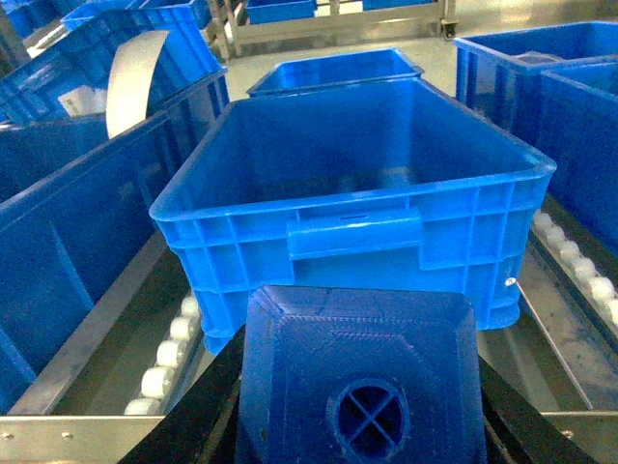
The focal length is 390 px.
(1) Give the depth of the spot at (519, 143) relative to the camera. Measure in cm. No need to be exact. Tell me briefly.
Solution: The distance between the lens and the spot at (519, 143) is 34 centimeters.
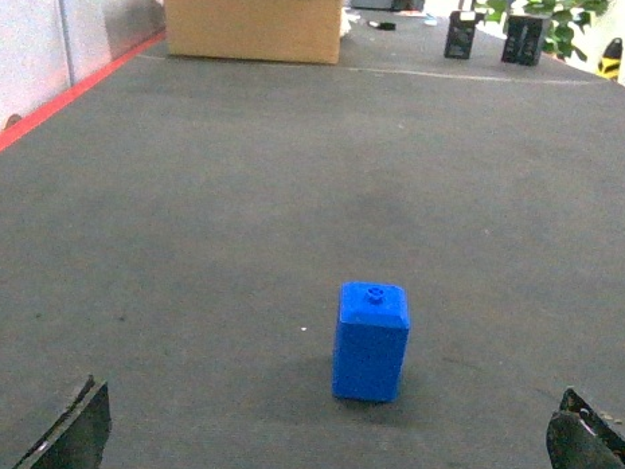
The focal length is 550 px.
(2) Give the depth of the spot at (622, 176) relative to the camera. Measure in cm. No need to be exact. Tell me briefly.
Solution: The distance between the lens and the spot at (622, 176) is 83 centimeters.
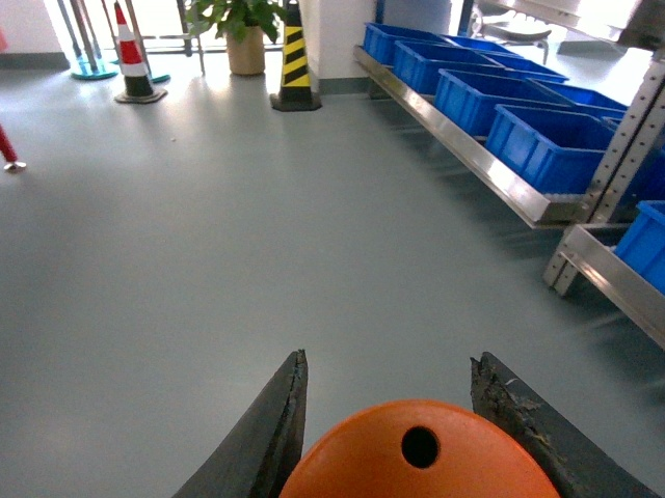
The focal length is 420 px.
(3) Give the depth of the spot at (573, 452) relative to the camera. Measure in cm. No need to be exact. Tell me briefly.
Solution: The distance between the lens and the spot at (573, 452) is 7 centimeters.
